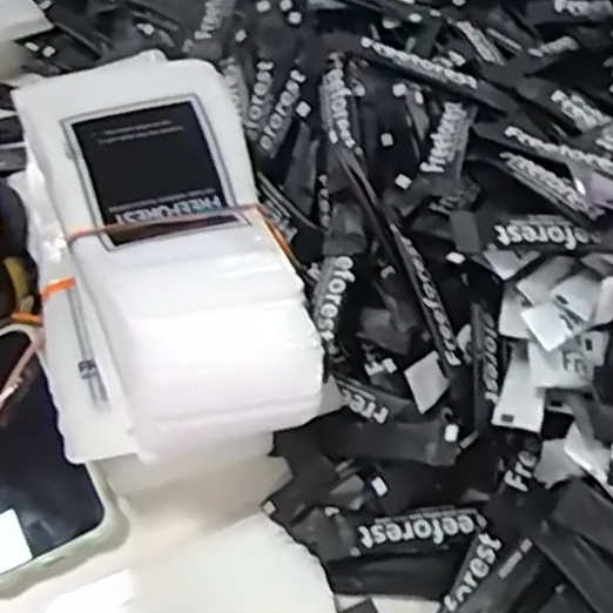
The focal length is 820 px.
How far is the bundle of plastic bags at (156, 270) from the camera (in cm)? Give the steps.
Endpoints: (98, 67), (214, 468)
Physical size ≈ 25.3 cm
Size in pixels = √((214 - 98)² + (468 - 67)²) = 417 px
Depth = focal length · physical size / size in pixels = 820 · 25.3 / 417 = 49.8 cm
